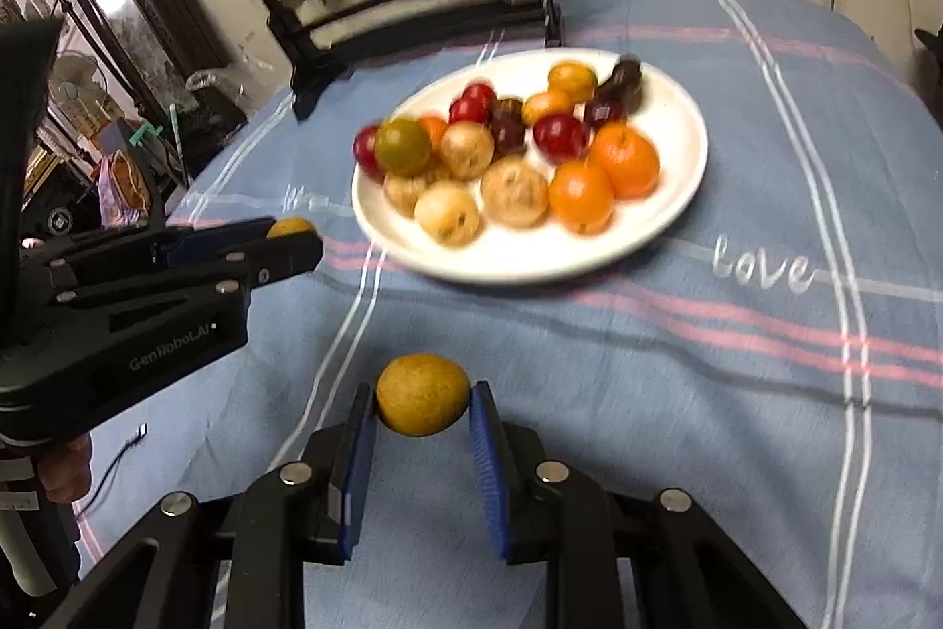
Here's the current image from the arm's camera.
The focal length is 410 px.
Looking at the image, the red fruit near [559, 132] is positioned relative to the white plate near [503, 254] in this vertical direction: up.
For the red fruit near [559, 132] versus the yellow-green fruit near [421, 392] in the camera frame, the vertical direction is up.
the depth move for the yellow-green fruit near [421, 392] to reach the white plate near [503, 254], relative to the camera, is farther
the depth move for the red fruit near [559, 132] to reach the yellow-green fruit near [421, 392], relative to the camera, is closer
